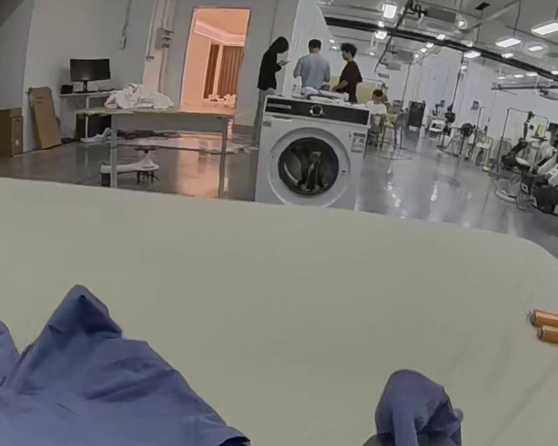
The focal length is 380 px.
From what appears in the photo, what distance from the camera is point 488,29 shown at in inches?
268.79

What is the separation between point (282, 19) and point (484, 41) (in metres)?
4.379

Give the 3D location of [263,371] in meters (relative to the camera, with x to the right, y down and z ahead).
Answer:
(-0.025, 0.169, 0.425)

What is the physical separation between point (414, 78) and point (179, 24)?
4.799 metres

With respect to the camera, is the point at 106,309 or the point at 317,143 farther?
the point at 317,143

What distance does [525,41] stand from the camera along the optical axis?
21.404ft

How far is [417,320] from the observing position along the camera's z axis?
532 millimetres

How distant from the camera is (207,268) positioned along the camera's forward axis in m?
0.674

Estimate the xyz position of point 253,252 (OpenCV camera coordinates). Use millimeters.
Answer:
(-50, 55, 753)

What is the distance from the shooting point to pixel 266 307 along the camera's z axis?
562 mm

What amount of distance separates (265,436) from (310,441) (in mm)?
44

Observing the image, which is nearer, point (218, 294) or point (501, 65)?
point (218, 294)

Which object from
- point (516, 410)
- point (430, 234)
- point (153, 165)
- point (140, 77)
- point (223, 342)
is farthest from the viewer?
point (140, 77)

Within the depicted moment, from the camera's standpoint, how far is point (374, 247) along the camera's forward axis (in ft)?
2.648

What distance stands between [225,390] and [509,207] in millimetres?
4612

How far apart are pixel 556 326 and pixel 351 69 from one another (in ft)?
17.610

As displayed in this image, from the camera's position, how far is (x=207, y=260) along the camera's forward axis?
0.708m

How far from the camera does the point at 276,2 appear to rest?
20.827ft

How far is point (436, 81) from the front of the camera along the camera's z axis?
7.027 m

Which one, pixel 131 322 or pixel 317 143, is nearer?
pixel 131 322

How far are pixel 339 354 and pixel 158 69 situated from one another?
7.429m

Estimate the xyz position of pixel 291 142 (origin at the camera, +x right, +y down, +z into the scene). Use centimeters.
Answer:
(5.5, -44.8, 213.5)

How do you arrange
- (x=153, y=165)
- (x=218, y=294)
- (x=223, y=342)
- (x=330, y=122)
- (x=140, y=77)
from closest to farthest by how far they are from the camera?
(x=223, y=342)
(x=218, y=294)
(x=330, y=122)
(x=153, y=165)
(x=140, y=77)
